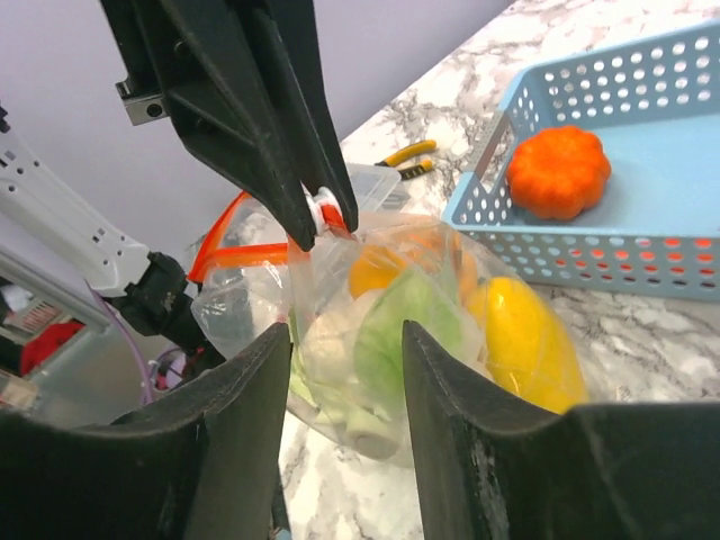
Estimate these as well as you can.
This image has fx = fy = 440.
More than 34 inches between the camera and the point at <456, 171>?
No.
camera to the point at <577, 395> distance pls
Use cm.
23.8 centimeters.
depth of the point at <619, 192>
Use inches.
15.1 inches.
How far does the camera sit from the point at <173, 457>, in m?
0.056 meters.
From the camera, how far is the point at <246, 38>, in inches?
5.6 inches.
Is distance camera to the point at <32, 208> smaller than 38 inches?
Yes.
